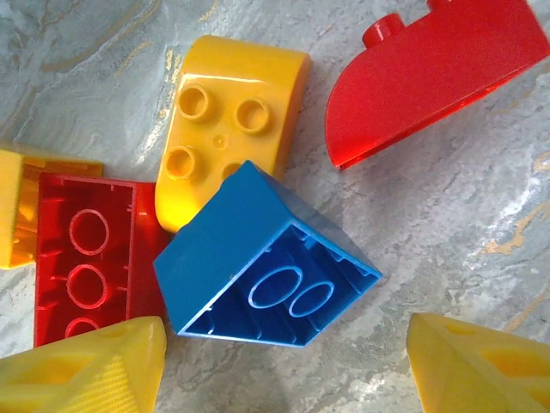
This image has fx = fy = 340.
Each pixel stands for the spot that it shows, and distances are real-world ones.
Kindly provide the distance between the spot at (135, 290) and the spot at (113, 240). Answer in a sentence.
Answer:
The 3D distance between the spot at (135, 290) and the spot at (113, 240) comes to 17 millimetres.
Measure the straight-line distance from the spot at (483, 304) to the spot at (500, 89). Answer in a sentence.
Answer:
Measured point to point, the spot at (483, 304) and the spot at (500, 89) are 62 millimetres apart.
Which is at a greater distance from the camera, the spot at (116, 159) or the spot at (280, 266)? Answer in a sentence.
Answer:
Depth comparison of the spot at (116, 159) and the spot at (280, 266): the farther is the spot at (116, 159).
